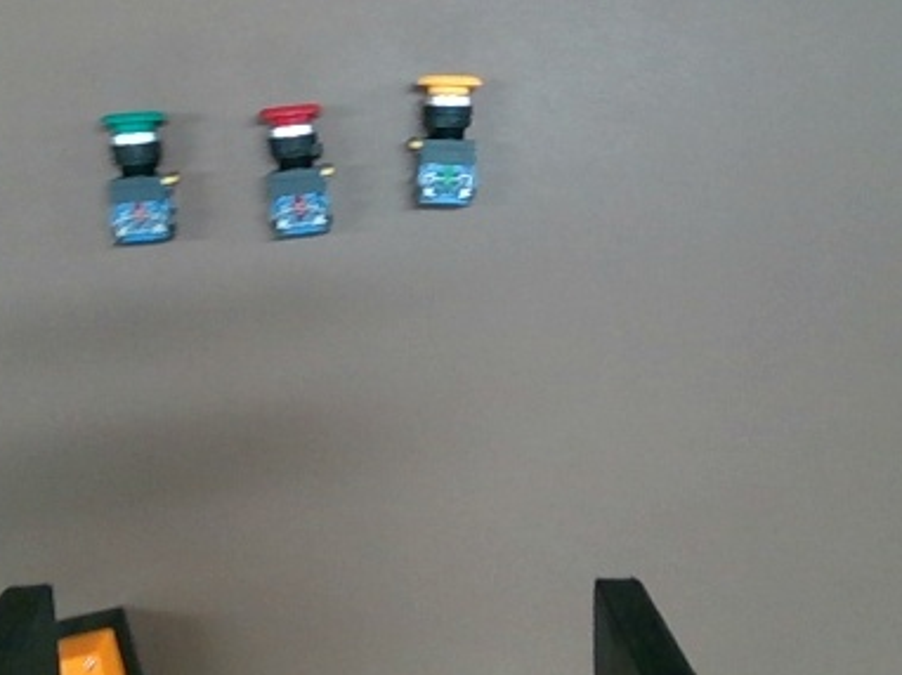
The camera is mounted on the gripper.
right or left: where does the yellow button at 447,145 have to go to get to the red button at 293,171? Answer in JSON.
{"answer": "left"}
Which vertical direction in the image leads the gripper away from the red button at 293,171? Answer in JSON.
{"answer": "down"}
